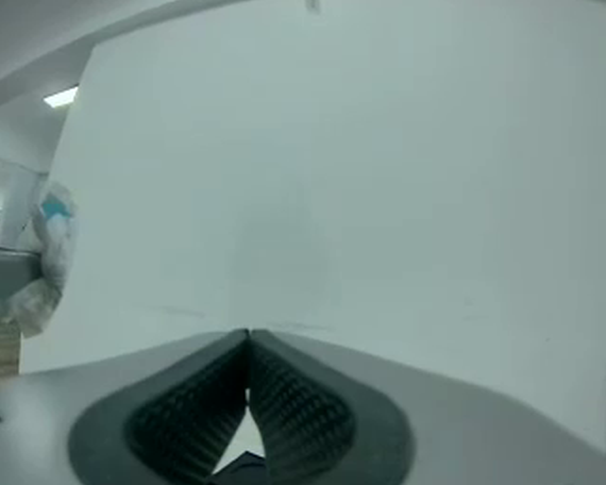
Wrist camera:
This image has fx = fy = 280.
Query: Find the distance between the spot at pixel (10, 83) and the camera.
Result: 102.1 cm
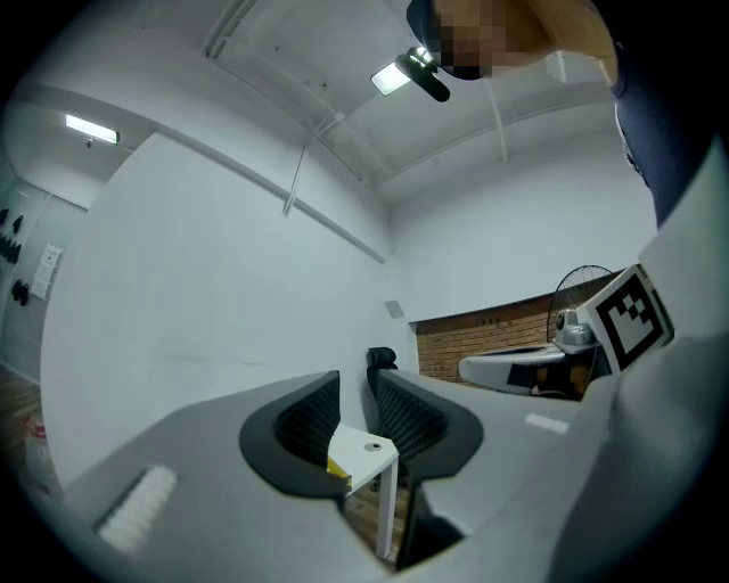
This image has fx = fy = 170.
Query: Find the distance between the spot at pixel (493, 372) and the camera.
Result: 11.9 cm
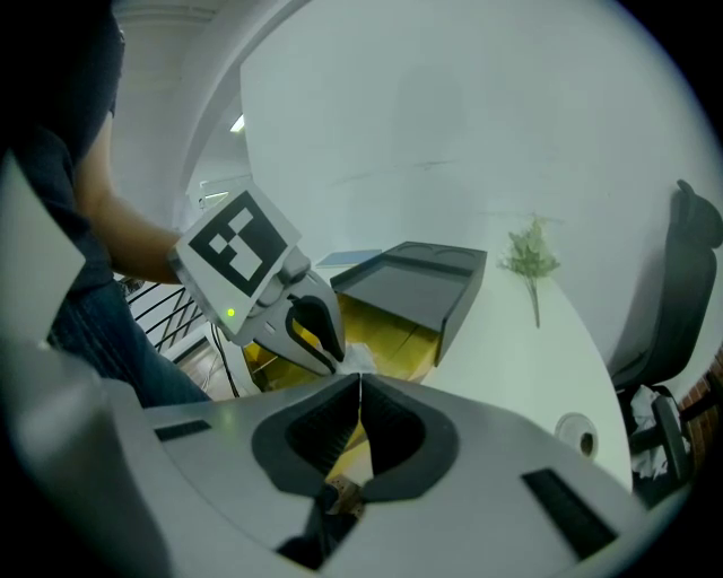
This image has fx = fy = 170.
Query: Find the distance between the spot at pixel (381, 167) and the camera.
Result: 49.8 cm
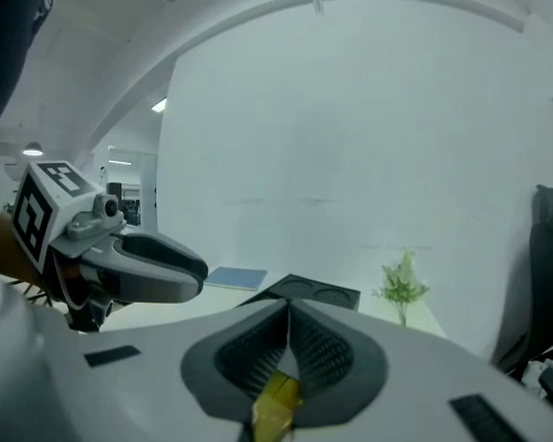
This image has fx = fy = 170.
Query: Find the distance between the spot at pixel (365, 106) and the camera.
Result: 46.3 cm
